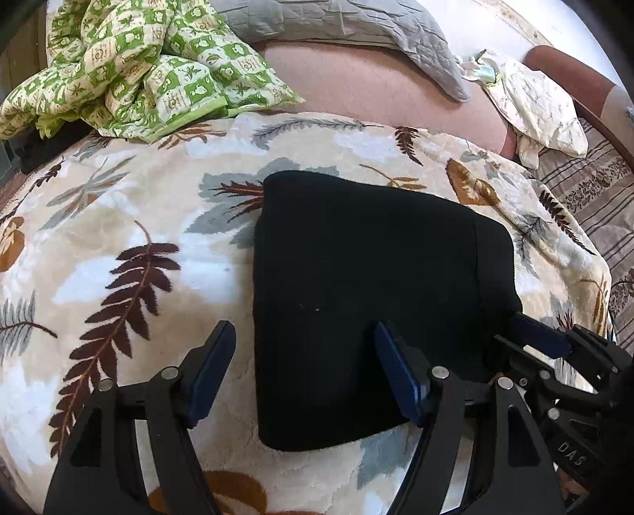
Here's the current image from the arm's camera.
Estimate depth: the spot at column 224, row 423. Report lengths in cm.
10.8 centimetres

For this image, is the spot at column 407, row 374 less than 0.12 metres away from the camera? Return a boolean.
True

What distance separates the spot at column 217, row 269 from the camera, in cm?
16.8 centimetres

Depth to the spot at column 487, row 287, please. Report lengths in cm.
13.4 centimetres

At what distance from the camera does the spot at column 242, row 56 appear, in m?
0.288 metres

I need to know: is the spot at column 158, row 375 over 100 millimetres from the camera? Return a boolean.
False

